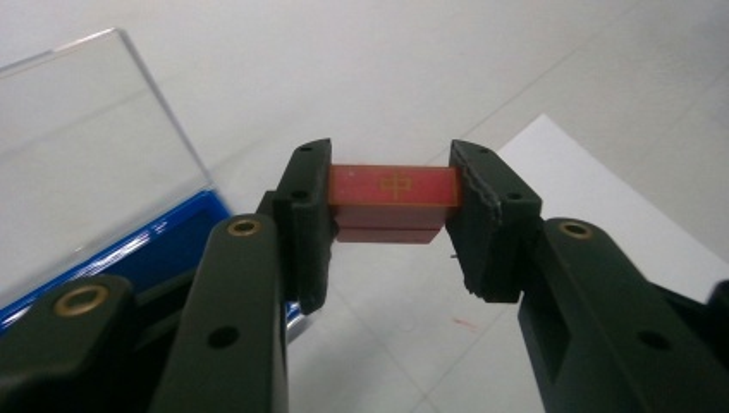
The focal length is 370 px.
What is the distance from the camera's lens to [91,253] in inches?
7.62

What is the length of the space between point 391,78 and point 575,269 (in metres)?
0.229

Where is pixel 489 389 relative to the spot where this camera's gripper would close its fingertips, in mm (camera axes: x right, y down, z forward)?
(56, 95, 75)

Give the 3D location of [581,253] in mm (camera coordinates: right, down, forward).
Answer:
(40, 9, 69)

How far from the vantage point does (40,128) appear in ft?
0.729

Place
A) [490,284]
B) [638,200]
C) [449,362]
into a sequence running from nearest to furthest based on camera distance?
[490,284]
[449,362]
[638,200]

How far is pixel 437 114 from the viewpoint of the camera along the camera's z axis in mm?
257

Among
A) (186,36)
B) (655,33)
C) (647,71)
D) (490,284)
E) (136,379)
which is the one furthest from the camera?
(655,33)

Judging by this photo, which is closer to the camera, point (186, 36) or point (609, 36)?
point (186, 36)

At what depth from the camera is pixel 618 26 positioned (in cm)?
32.1

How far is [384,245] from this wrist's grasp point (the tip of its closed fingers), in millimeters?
107

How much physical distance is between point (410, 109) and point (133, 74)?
0.614ft

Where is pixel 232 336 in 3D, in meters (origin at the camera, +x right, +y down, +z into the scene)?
(-0.019, 0.019, 0.055)

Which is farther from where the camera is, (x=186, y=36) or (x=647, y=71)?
(x=647, y=71)

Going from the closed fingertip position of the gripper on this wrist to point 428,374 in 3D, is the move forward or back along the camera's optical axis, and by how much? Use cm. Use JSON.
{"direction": "forward", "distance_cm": 7.5}

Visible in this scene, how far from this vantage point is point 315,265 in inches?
3.22

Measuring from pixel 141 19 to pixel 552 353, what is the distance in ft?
1.067

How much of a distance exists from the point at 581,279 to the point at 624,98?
0.289 m

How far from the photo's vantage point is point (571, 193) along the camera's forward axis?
239mm

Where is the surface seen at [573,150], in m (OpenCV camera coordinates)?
(0.143, -0.039, 0.255)

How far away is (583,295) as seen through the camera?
0.195 ft

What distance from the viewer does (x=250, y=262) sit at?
0.219 ft

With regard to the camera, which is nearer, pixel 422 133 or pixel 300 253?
pixel 300 253

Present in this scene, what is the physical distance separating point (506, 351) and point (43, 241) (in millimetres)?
247

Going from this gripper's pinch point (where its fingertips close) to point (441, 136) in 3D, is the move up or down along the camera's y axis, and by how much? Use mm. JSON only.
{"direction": "up", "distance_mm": 42}

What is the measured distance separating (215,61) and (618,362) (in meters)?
0.279

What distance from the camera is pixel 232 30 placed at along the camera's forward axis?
27.4 centimetres
